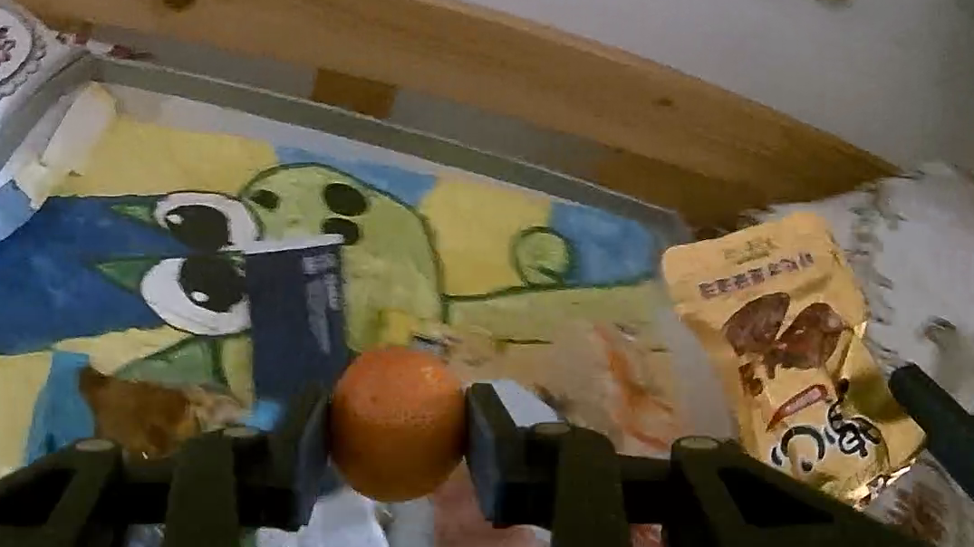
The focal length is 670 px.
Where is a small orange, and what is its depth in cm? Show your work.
Position in the image: (398, 406)
Edges: (397, 346), (397, 501)
Span in pixels = 501 - 346 = 155 px
True span ≈ 3.4 cm
Depth = focal length · true span / span in pixels = 670 · 3.4 / 155 = 14.7 cm
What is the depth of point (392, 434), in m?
0.132
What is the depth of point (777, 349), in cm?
17.1
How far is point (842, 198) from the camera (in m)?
0.335
